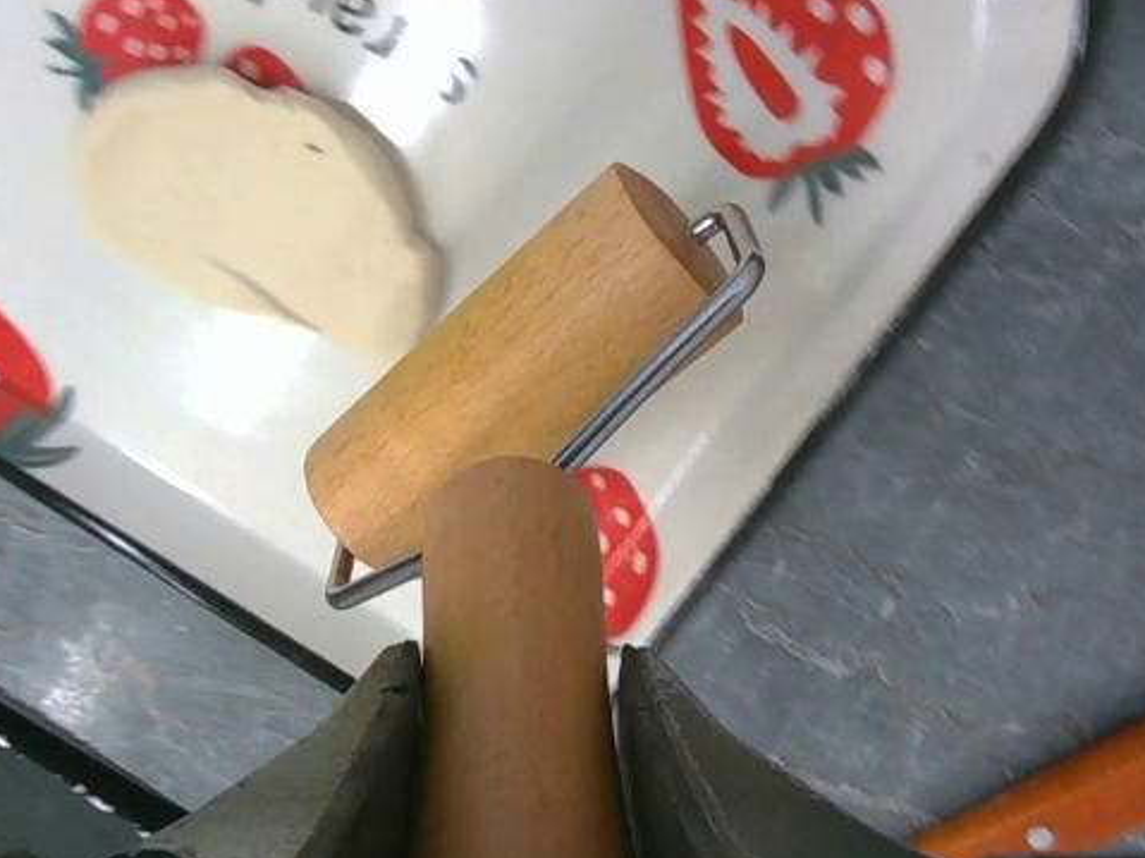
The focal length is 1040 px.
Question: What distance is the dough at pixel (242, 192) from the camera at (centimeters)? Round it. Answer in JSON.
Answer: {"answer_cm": 27}

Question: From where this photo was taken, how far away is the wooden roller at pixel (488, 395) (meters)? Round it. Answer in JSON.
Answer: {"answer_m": 0.20}

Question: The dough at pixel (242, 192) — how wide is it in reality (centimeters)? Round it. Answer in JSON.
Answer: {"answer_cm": 6}

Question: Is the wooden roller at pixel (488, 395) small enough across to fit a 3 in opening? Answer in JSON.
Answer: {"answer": true}

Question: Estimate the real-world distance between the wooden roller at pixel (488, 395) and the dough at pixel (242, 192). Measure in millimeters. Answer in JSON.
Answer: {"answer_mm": 124}

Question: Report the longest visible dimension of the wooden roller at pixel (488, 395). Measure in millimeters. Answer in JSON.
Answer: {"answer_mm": 94}

